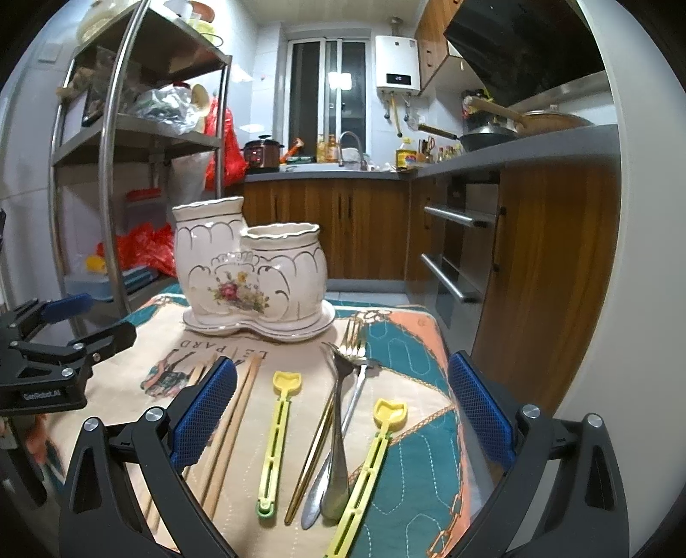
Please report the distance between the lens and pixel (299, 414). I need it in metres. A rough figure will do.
Maybe 0.18 m.
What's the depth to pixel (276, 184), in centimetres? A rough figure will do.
155 cm, roughly.
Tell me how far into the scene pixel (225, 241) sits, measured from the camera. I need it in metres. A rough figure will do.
The camera is 0.24 m from pixel (225, 241).
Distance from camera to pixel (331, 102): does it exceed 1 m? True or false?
true
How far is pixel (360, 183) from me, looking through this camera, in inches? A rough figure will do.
Close to 61 in.
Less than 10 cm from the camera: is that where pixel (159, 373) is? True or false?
false
